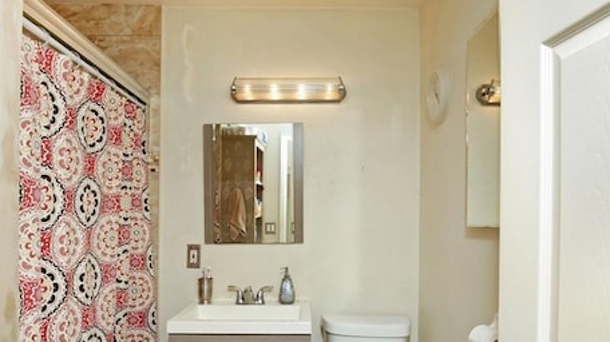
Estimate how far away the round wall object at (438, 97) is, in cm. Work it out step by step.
Opposite edges: (440, 69), (434, 126)
True size ≈ 25.2 cm
Size in pixels = √((440 − 434)² + (126 − 69)²) = 57 px
Focal length ≈ 390 px
Distance = focal length × true size / size in pixels = 390 × 25.2 / 57 = 172.4 cm
